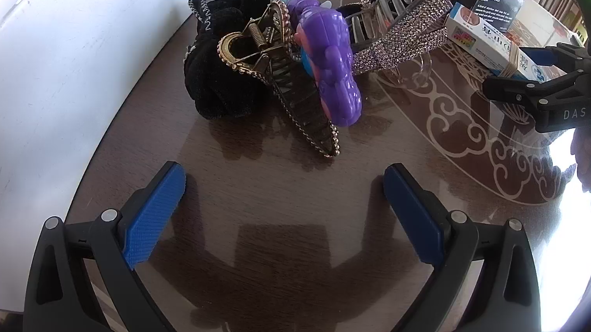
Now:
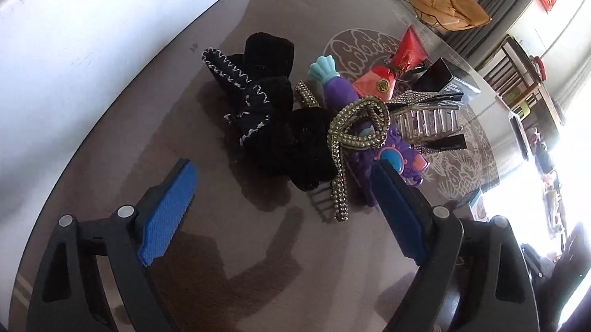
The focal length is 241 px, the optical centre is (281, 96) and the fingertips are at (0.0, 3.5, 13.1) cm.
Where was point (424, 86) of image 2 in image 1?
out of view
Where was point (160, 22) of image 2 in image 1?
[162, 2]
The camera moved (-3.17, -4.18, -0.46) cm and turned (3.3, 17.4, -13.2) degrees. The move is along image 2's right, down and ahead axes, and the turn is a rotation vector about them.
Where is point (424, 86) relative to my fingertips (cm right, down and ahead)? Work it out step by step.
In image 1: out of view, so can't triangulate
Depth ~ 25.5 cm
Right of the camera ~ 17.3 cm
Down from the camera ~ -1.2 cm
Offset = (right, down, depth) - fingertips = (17.3, -1.2, 25.5) - (0.0, 3.5, 13.1) = (17.3, -4.7, 12.4) cm
Between the fingers? no
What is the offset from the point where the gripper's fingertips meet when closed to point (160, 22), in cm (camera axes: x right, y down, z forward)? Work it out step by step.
In image 1: (162, 2)
Lens distortion: too large to triangulate
Depth ~ 15.8 cm
Right of the camera ~ -9.0 cm
Down from the camera ~ -5.6 cm
Offset = (right, down, depth) - fingertips = (-9.0, -5.6, 15.8) - (0.0, 3.5, 13.1) = (-9.0, -9.1, 2.7) cm
Between the fingers? no
